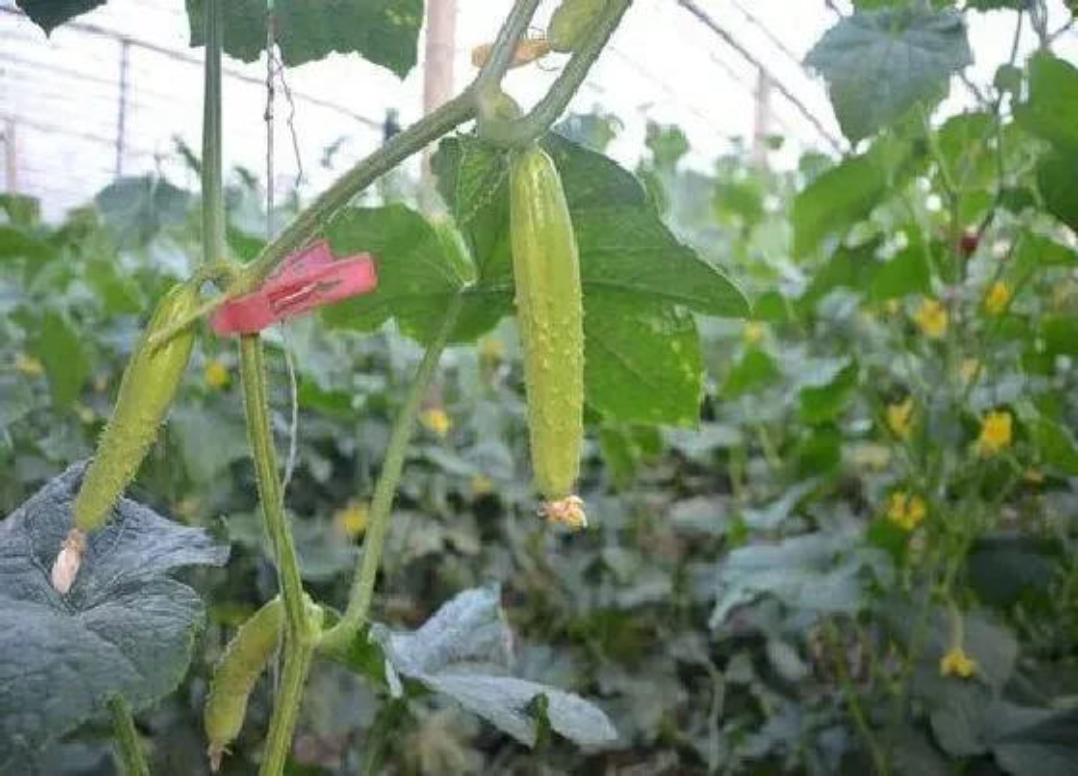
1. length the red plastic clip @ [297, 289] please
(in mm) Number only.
51
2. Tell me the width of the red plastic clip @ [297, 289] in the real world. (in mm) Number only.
16
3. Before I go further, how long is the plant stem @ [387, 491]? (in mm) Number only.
122
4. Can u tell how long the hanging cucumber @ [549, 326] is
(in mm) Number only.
109
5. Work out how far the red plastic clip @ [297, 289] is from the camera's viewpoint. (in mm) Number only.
576
